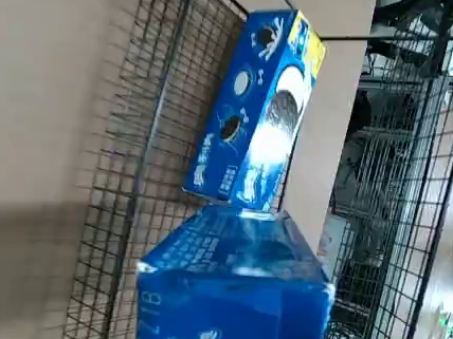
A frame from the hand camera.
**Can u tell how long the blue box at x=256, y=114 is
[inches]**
6.6 inches end to end.

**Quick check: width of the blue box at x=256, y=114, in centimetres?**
Somewhere near 7.8 centimetres.

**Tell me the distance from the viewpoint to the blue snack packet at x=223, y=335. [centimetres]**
The camera is 8.9 centimetres from the blue snack packet at x=223, y=335.

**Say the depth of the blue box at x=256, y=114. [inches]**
About 13.0 inches from the camera.

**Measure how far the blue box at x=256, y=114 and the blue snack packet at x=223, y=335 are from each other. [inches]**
Somewhere around 10.3 inches.

